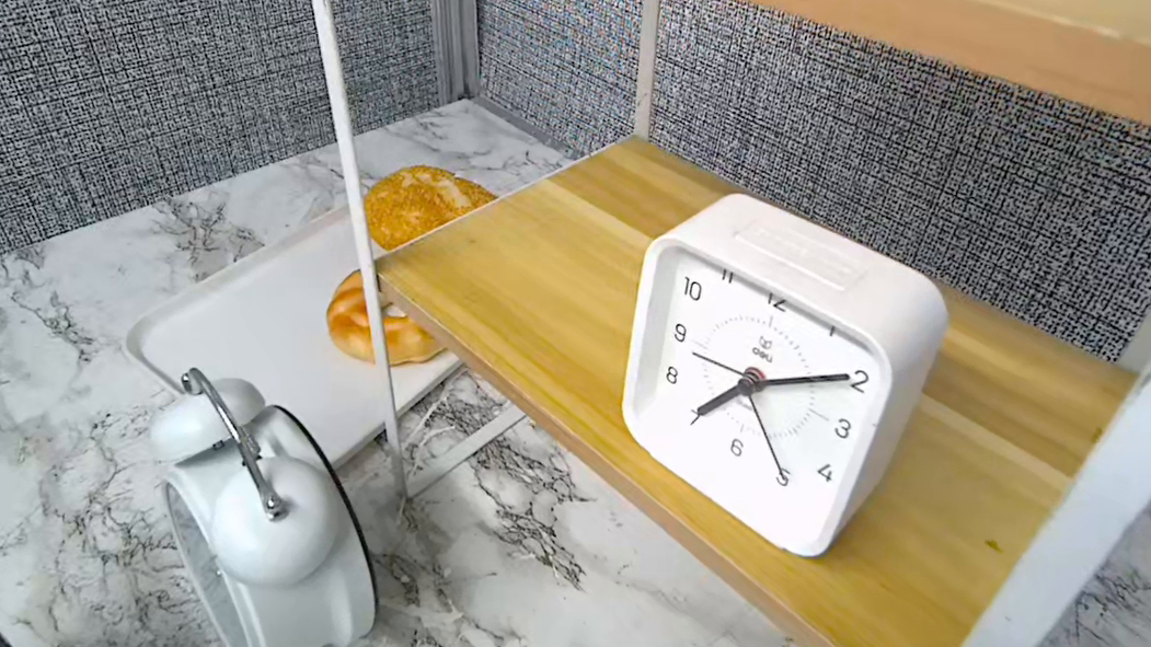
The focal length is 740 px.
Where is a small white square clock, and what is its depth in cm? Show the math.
Pixel: (791, 330)
Endpoints: (704, 494), (827, 230)
Apparent size = sqrt((827 - 704)^2 + (494 - 230)^2) = 291 px
Physical size: about 9.7 cm
Distance = focal length * physical size / apparent size = 740 * 9.7 / 291 = 24.7 cm
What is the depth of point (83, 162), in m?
0.726
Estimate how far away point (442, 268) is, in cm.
36.4
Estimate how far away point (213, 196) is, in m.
0.731
